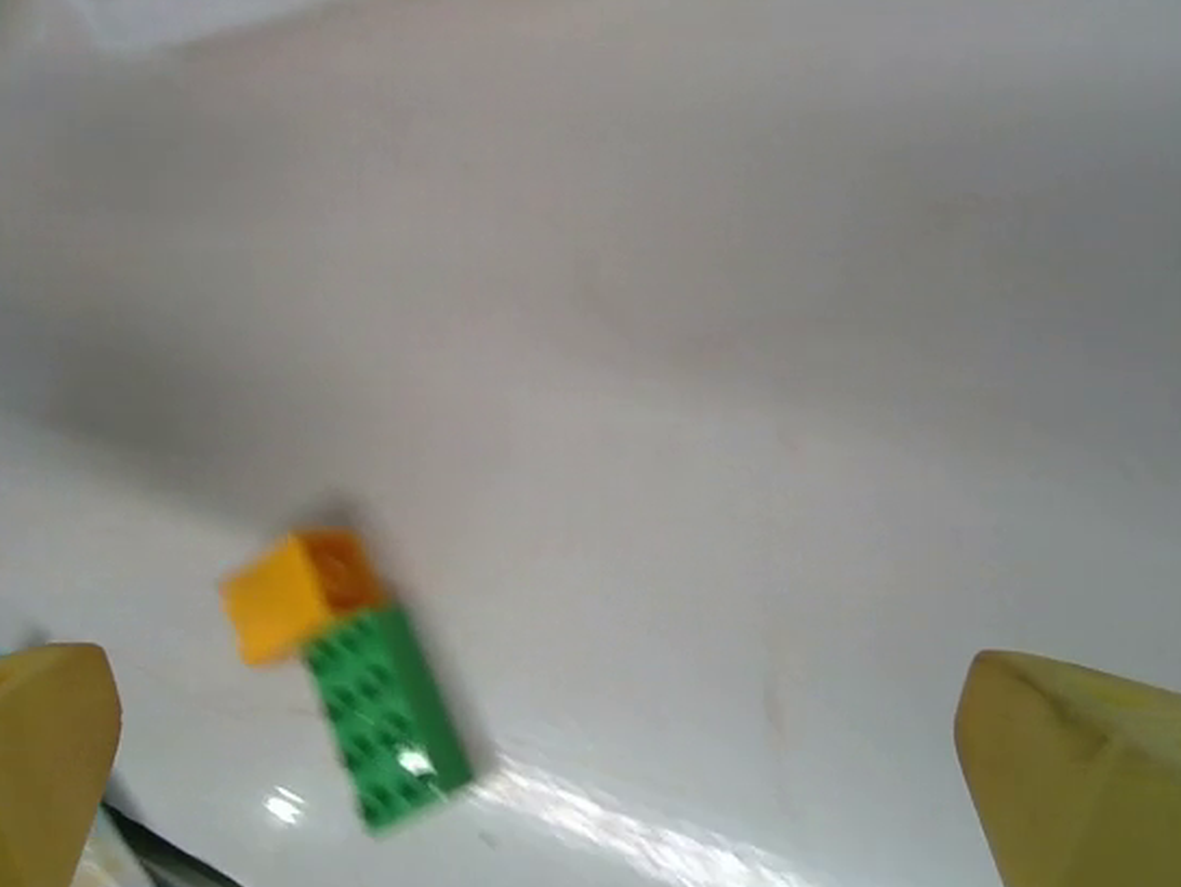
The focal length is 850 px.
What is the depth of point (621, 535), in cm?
25.9
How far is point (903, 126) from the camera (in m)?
0.241
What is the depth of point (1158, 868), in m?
0.067
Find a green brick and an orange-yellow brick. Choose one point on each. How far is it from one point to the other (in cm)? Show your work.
Green brick: at (403, 753), depth ≈ 26.0 cm
Orange-yellow brick: at (316, 580), depth ≈ 27.1 cm
Difference in the image plane ≈ 5.8 cm
Depth difference = 27.1 - 26.0 = 1.1 cm
Straight-line distance = √(difference in the image plane² + depth difference²) = √(5.8² + 1.1²) = 5.9 cm
